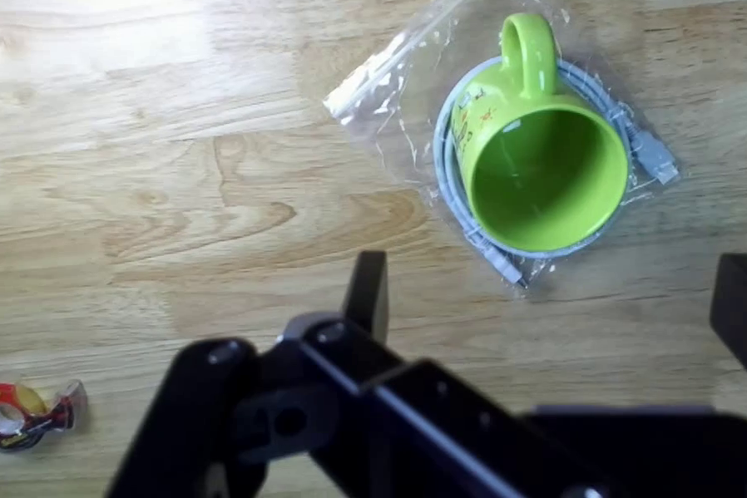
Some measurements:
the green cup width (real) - 7.3 cm.
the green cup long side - 11.7 cm.
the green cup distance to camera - 41.0 cm.
